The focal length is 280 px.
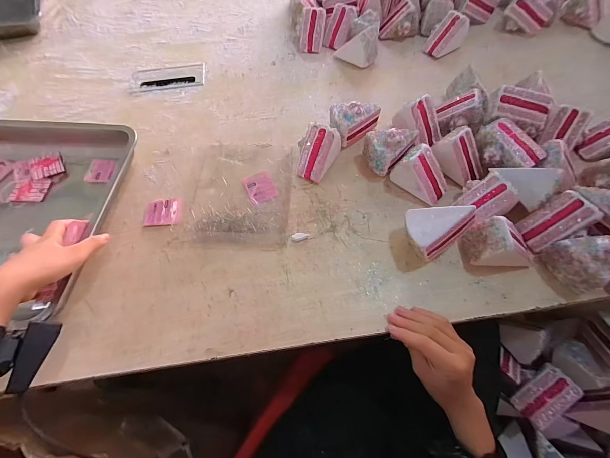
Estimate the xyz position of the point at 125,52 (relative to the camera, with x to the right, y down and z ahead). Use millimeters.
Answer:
(-427, -422, 677)

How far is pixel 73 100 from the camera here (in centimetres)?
59.4

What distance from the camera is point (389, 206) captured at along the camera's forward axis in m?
0.47

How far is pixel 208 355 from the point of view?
36.5cm

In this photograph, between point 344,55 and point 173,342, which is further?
point 344,55

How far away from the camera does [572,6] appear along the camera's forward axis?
2.173 ft

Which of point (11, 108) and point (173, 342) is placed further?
point (11, 108)

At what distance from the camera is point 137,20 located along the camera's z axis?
29.39 inches

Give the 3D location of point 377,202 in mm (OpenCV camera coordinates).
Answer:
(121, -45, 474)

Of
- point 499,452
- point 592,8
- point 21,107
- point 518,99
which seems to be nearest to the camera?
point 499,452

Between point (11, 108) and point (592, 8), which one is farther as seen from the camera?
point (592, 8)

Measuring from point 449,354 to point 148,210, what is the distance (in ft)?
1.57

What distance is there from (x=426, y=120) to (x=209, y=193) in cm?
39.6

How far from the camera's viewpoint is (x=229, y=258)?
42.3 cm

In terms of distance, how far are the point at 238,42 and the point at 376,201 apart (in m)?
0.54

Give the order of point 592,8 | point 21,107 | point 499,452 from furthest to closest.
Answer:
1. point 592,8
2. point 21,107
3. point 499,452

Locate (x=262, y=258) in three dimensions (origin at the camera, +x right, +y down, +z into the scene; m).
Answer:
(-0.063, 0.044, 0.423)

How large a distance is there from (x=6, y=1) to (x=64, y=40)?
0.30m

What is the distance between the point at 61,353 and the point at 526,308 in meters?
0.61

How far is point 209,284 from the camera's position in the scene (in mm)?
406

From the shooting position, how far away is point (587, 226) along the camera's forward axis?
15.05 inches

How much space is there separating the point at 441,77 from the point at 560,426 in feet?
2.19

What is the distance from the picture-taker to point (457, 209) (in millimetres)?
371
